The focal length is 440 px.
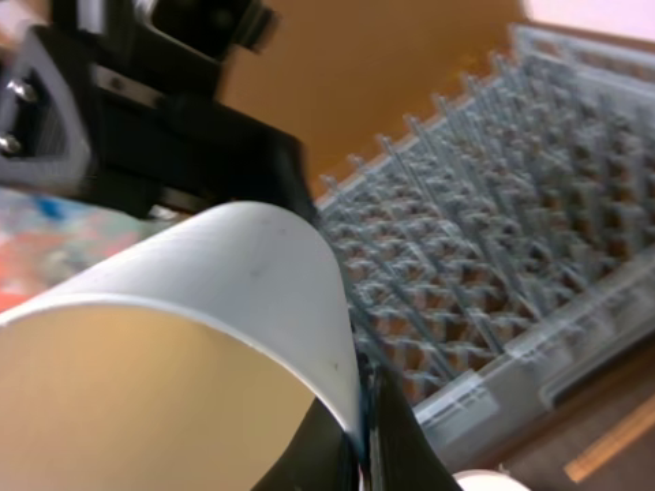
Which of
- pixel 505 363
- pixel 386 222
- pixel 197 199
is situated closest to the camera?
pixel 197 199

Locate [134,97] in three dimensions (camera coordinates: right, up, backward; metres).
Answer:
(-0.092, 0.071, -0.216)

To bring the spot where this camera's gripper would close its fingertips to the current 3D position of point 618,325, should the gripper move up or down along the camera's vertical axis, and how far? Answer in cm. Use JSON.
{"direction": "down", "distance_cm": 3.0}

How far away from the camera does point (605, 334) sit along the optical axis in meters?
0.344

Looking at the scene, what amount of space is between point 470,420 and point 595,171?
1.116 feet

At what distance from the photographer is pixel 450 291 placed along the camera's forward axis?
512 millimetres

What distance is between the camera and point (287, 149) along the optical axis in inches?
9.16

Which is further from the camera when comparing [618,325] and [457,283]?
[457,283]

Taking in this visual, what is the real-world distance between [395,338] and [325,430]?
45.8cm

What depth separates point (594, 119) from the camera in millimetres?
553

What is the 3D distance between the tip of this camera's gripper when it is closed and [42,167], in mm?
140

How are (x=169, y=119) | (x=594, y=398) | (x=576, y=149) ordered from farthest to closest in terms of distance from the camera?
(x=576, y=149) → (x=594, y=398) → (x=169, y=119)

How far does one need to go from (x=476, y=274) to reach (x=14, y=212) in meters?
0.813

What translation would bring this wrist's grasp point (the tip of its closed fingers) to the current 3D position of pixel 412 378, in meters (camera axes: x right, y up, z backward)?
(0.085, -0.106, -0.368)

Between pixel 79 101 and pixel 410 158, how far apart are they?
2.045 feet

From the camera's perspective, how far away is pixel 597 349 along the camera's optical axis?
1.143 feet

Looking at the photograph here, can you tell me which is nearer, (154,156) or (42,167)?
(42,167)

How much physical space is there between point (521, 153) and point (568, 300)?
24.7cm

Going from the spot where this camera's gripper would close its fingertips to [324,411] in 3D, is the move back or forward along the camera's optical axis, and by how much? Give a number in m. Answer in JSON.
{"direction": "back", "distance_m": 0.023}

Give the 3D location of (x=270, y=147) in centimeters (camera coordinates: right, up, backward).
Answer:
(-3.0, 5.2, -23.9)

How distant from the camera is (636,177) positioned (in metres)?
0.468

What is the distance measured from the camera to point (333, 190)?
817 millimetres

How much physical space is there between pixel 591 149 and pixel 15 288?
1030mm

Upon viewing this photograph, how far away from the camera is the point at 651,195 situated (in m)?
0.447

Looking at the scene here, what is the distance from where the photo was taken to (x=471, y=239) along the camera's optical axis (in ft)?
1.790

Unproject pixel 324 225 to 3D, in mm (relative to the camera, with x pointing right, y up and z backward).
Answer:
(-4, 33, -749)
